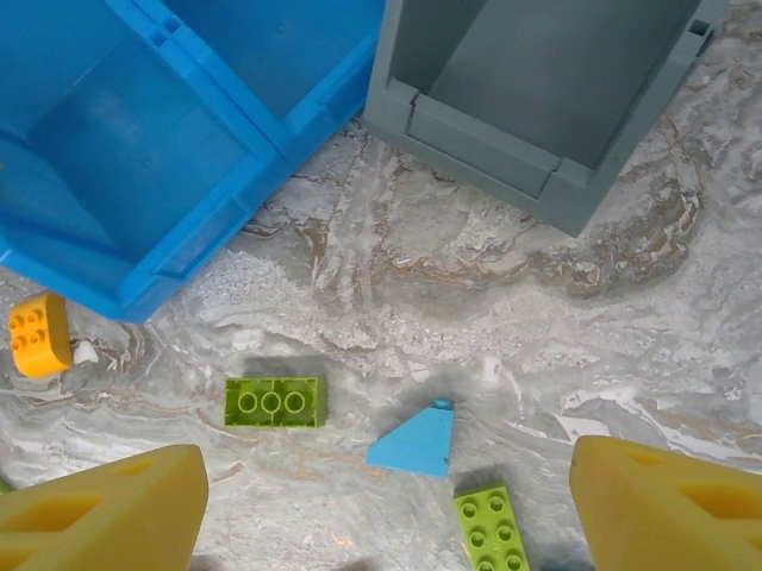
Were the photo reflected across its vertical midline, where would the grey bin near <536, 83> end up, right or left? Left
In a per-half count of items, which half's total, right or left, does the orange brick near <38, 334> add to? Left
Would nudging the orange brick near <38, 334> a little to the left in the camera's view make the gap between the orange brick near <38, 334> and the gripper smaller or larger? Larger
